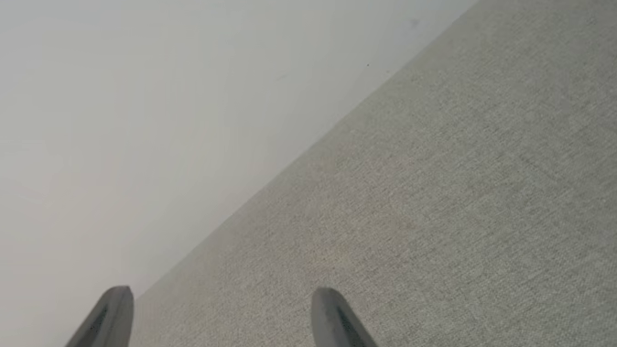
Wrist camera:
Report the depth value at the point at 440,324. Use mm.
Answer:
199 millimetres
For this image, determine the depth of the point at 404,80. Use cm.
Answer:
37.3 centimetres
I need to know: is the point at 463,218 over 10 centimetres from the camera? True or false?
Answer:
True
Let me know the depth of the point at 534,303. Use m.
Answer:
0.183 metres
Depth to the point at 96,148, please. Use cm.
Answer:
53.7 centimetres
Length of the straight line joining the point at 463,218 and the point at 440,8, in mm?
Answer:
389 millimetres
